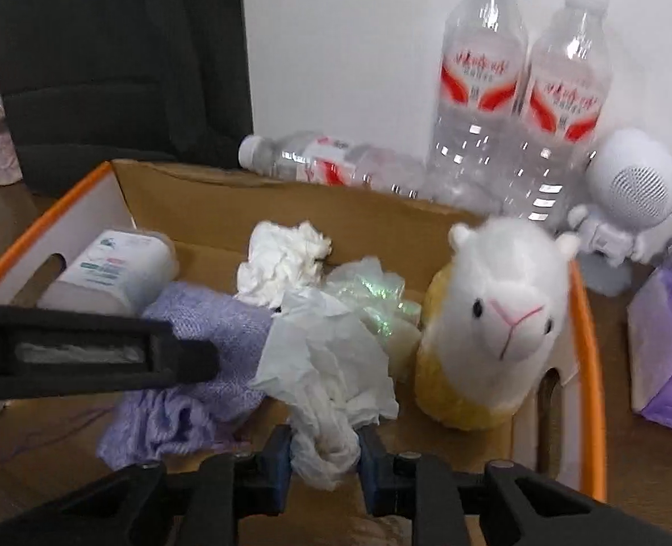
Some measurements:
How much greater is the camera distance to the crumpled white tissue at <323, 363> than to the spot at <119, 382>? A rough figure will do. Use a full sentence.
Answer: The distance from the camera to the crumpled white tissue at <323, 363> exceeds that to the spot at <119, 382> by 0.03m.
How much greater is the camera distance to the black bag at <118, 40> than to the box at <587, 336>? A rough figure will do. Use a full sentence.
Answer: The distance from the camera to the black bag at <118, 40> exceeds that to the box at <587, 336> by 0.08m.
How much greater is the camera distance to the white round speaker at <630, 188> than to the cloth at <209, 324>? A rough figure will do. Use a full sentence.
Answer: The distance from the camera to the white round speaker at <630, 188> exceeds that to the cloth at <209, 324> by 0.04m.
How much greater is the camera distance to the spot at <71, 103> than to the plush alpaca at <500, 313>? A rough figure will do. Use a full sentence.
Answer: The distance from the camera to the spot at <71, 103> exceeds that to the plush alpaca at <500, 313> by 0.16m.
How much greater is the camera distance to the spot at <417, 48> than to the spot at <476, 23>? A rough figure will do. Use a full sentence.
Answer: The distance from the camera to the spot at <417, 48> exceeds that to the spot at <476, 23> by 0.06m.
Measure how much further back the spot at <178, 100> is relative to the spot at <612, 534>. A rough figure will do. Use a full sentence.
Answer: In this image, the spot at <178, 100> is behind the spot at <612, 534> by roughly 0.23m.
